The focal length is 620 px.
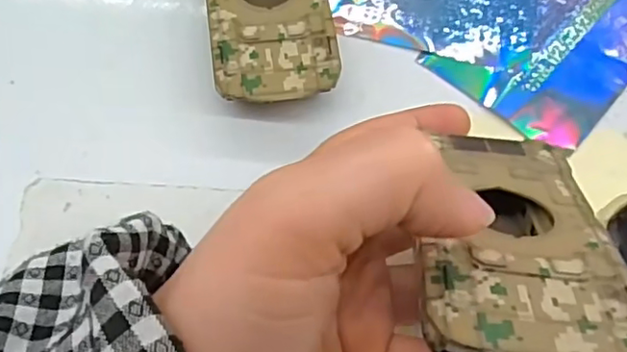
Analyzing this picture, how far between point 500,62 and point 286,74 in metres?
0.10

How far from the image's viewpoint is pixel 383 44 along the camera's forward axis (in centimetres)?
27.3

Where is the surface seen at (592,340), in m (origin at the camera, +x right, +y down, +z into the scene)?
(0.059, 0.035, 0.136)

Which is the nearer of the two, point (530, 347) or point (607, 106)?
point (530, 347)

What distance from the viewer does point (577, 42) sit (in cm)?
27.6

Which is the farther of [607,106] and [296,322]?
[607,106]

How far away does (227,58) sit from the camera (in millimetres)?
238

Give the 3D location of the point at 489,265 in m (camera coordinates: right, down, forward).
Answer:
(0.042, 0.021, 0.151)

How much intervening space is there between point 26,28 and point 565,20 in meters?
0.24

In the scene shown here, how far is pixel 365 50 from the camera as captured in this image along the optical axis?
0.27m

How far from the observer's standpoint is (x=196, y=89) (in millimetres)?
254

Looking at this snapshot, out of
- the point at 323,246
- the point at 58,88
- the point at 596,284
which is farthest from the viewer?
the point at 58,88

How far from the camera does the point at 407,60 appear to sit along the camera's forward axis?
27.1cm

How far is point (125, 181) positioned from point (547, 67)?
0.18 m

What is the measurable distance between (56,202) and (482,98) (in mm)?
177

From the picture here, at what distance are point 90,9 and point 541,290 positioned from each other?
8.60 inches

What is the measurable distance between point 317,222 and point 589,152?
0.18 m

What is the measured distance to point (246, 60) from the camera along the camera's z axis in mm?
239

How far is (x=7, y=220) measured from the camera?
0.23m

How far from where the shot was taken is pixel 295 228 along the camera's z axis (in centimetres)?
12.0

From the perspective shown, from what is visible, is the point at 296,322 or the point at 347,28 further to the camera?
the point at 347,28

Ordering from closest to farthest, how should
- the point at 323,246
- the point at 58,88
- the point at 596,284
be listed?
1. the point at 323,246
2. the point at 596,284
3. the point at 58,88

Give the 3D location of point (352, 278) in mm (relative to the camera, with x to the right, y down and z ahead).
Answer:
(11, 30, 183)
